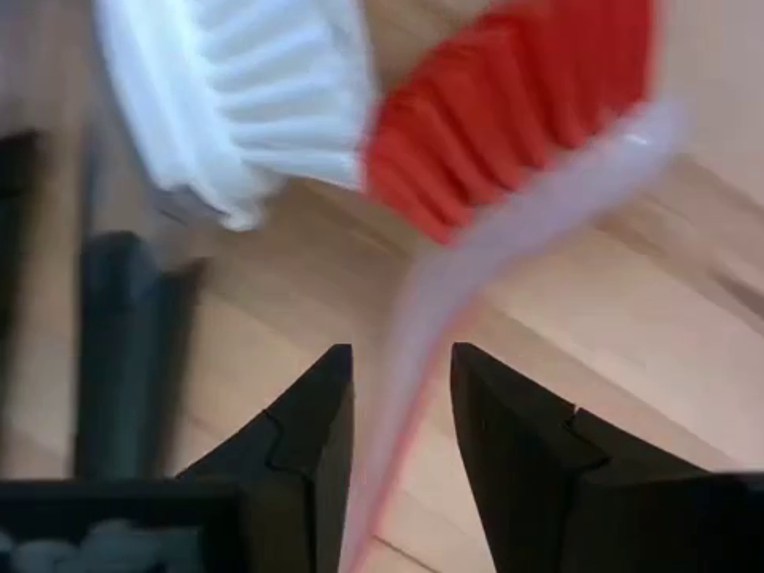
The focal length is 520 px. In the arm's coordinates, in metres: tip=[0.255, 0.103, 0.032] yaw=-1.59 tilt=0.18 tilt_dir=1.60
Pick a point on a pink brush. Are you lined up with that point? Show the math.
Pink brush: pixel (484, 239)
Spot straight below the gripper: (427, 307)
Offset right in the picture ≈ 0.014 m
Offset up in the picture ≈ 0.020 m
Picture right, in the arm's axes = (cos(yaw), sin(yaw)) = (cos(-1.59), sin(-1.59)) = (-0.019, -1.000)
Picture up, in the arm's axes = (-sin(yaw), cos(yaw)) = (1.000, -0.019)
Move = offset right * picture right + offset up * picture up = 0.014 * (-0.019, -1.000) + 0.020 * (1.000, -0.019) = (0.020, -0.014) m
Target = tip + move = (0.255, 0.103) + (0.020, -0.014) = (0.275, 0.089) m
Distance to move = sqrt(0.020^2 + (-0.014)^2) = 0.024 m
Lined up (within 0.02 m)? 0.024 >= 0.02, so no
